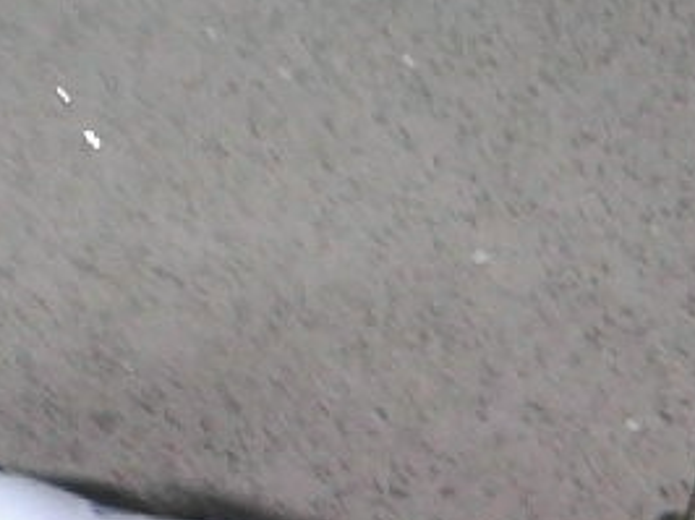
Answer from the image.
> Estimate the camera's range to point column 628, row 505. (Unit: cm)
39.3 centimetres
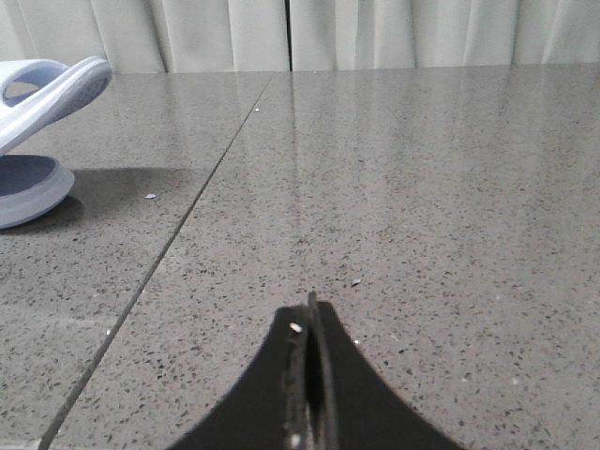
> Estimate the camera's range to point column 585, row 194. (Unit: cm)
32.8 centimetres
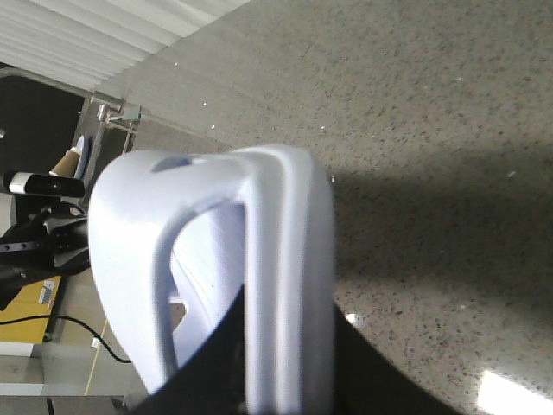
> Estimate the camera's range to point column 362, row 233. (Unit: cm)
39.1 centimetres
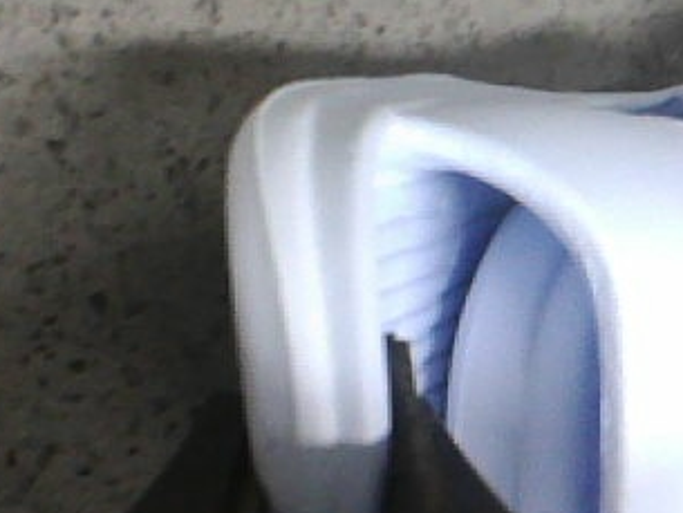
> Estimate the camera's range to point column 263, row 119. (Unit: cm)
11.1 centimetres
